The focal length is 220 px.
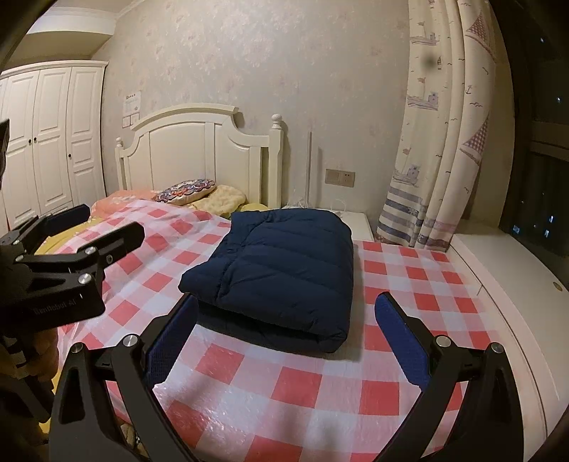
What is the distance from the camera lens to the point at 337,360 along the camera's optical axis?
0.892 ft

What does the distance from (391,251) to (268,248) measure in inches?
15.66

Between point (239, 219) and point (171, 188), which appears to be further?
point (171, 188)

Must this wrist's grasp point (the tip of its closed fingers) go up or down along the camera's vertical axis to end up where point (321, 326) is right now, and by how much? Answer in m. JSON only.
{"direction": "down", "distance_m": 0.077}

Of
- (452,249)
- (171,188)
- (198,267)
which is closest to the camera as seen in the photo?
(198,267)

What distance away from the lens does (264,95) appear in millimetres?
1113

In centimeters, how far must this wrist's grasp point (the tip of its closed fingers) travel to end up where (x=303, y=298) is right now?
14.6

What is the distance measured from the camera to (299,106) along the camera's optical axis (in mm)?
1101

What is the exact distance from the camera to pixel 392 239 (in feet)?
3.087

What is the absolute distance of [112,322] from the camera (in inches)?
11.15

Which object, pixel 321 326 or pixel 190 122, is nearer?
pixel 321 326

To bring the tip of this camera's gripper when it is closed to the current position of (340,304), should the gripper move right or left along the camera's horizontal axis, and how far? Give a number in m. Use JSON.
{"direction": "right", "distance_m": 0.070}

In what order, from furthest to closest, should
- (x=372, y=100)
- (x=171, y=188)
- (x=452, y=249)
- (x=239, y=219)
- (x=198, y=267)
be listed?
(x=171, y=188) > (x=372, y=100) > (x=452, y=249) > (x=239, y=219) > (x=198, y=267)

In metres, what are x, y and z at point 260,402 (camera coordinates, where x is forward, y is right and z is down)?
(0.212, -0.032, 0.207)

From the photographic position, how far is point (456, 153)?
440 mm

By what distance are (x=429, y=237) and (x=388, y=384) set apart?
508 millimetres

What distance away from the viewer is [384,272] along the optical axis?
1.563ft

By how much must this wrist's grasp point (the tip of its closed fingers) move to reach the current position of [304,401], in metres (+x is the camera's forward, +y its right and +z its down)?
(0.084, 0.022, 0.171)

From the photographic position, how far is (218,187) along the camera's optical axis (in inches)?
50.52

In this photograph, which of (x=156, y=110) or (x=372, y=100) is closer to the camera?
(x=372, y=100)

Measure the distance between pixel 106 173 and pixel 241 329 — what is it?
93.66 inches

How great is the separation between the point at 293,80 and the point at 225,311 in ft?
4.121

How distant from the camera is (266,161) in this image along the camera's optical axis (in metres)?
1.256

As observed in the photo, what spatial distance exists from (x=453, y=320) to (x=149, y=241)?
738 millimetres

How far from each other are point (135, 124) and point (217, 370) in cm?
187.0

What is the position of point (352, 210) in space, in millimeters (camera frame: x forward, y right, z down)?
(1291, 408, -146)

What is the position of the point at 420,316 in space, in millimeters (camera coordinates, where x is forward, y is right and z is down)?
(339, 256, 155)
